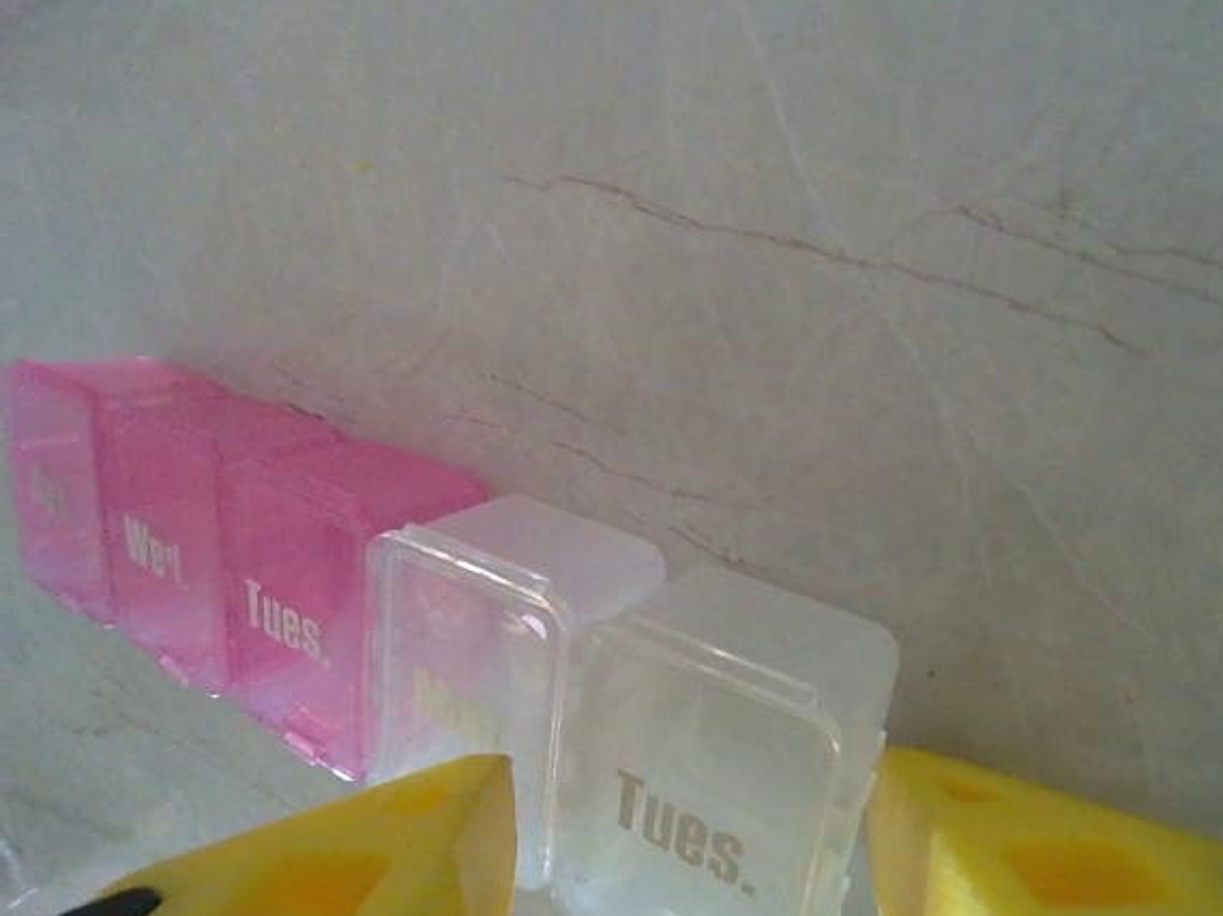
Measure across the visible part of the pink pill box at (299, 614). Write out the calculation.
True size ≈ 3.9 cm
Edges: (256, 715), (372, 445)
Size in pixels = √((372 - 256)² + (715 - 445)²) = 294 px
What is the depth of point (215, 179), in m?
0.13
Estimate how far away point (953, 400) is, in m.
0.08
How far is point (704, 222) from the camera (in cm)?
9.2
